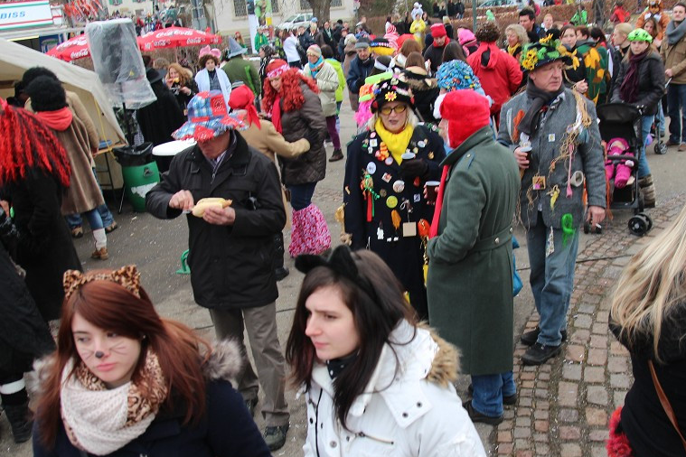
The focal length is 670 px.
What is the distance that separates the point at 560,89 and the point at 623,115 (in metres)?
2.59

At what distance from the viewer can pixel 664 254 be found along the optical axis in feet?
6.82

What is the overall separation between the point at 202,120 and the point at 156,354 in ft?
6.59

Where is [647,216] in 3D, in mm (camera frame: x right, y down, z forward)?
(3113, -126, 6611)

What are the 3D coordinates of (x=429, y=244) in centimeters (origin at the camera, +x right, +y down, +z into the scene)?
(48, 9, 369)

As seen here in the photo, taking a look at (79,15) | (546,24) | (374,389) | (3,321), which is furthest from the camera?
(79,15)

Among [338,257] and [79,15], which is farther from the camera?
[79,15]

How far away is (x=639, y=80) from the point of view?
7.35 metres

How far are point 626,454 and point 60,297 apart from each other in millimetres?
4261

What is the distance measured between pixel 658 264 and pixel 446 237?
1.49 meters

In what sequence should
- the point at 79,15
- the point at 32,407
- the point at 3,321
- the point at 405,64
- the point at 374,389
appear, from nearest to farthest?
1. the point at 374,389
2. the point at 32,407
3. the point at 3,321
4. the point at 405,64
5. the point at 79,15

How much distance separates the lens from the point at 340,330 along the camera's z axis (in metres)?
1.93

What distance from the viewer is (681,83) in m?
8.85

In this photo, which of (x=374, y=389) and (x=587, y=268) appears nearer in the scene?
(x=374, y=389)

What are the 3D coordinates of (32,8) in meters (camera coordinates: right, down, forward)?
(-6.98, -4.98, 15.94)

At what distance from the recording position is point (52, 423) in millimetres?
2134

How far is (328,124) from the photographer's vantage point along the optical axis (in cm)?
1062

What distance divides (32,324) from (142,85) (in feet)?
21.7

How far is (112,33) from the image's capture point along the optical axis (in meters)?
10.3

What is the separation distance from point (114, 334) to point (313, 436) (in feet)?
2.26

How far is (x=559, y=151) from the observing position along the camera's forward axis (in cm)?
431

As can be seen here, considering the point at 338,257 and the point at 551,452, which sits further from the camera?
the point at 551,452

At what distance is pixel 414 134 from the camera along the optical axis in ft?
14.1
